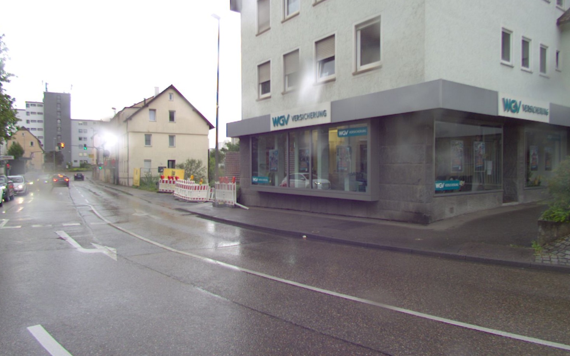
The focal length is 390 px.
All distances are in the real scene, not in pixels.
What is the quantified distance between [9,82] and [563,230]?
3836 cm

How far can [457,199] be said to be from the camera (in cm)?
1119

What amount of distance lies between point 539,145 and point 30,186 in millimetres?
40651

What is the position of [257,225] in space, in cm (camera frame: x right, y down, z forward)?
(-85, 140, 1185)

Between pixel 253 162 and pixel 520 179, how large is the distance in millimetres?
9790

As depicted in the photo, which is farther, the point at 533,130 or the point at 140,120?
the point at 140,120

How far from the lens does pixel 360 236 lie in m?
9.43

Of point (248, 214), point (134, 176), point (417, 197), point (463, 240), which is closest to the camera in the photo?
point (463, 240)

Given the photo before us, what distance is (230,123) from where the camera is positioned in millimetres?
17471

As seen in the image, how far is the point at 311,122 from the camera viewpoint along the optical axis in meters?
13.0

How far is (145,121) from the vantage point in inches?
1709

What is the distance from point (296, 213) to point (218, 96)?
9.50 metres

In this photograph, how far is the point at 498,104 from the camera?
1091cm

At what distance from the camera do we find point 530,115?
1199 centimetres

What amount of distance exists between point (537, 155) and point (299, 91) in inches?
350

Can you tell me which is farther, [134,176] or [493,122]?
[134,176]

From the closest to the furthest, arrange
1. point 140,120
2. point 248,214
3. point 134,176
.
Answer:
1. point 248,214
2. point 134,176
3. point 140,120

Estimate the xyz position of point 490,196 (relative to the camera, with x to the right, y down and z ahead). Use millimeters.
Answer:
(6322, 556, 12390)

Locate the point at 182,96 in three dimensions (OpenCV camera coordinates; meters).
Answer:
(-12.25, -9.42, 45.35)

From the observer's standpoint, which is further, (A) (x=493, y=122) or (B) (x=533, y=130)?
(B) (x=533, y=130)

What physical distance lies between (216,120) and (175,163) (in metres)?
26.2

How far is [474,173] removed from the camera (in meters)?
13.0

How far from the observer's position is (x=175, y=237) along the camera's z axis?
45.4 meters
